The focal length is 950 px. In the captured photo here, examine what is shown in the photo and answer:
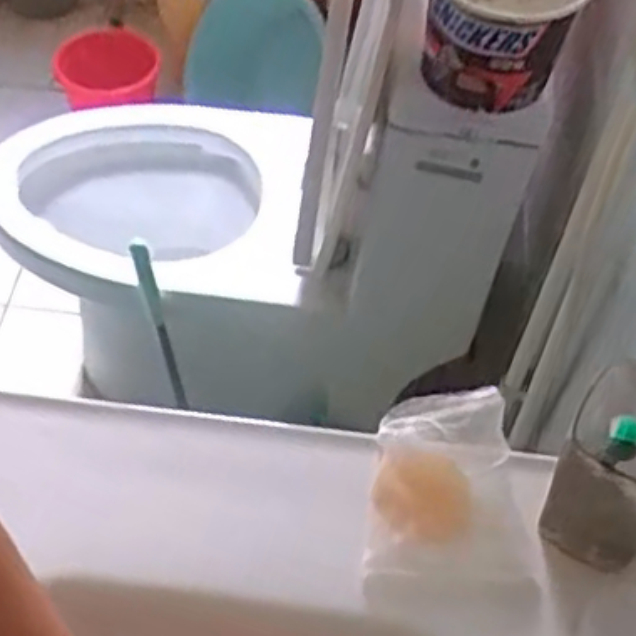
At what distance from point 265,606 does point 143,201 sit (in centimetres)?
98.7

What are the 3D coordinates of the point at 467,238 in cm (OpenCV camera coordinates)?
(16.5, -8.5, 109.3)

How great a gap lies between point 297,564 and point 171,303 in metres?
0.733

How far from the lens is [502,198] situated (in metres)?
1.039

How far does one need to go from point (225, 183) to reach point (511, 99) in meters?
0.555

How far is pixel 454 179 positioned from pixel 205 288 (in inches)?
13.97

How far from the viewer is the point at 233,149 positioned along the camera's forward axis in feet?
4.550

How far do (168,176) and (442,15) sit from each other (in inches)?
24.63

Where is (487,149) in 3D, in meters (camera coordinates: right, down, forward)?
(0.166, -0.163, 0.990)

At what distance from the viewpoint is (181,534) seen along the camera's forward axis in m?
0.546

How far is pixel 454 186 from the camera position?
1.045 meters

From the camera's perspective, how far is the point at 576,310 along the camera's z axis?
1.058m

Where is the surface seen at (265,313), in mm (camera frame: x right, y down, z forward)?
(-68, -4, 1220)

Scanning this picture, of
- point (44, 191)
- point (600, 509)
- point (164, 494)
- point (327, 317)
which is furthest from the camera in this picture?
point (44, 191)

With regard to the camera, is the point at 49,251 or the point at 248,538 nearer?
the point at 248,538

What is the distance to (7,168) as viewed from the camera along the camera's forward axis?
1270mm

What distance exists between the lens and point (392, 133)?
1.017 metres

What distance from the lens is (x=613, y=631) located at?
0.506 meters

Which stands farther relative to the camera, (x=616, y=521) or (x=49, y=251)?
(x=49, y=251)

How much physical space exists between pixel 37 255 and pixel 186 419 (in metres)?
0.712

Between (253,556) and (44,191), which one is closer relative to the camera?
(253,556)

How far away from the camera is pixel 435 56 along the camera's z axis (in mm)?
917

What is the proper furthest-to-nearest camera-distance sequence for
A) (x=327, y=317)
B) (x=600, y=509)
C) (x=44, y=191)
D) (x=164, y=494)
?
(x=44, y=191), (x=327, y=317), (x=164, y=494), (x=600, y=509)
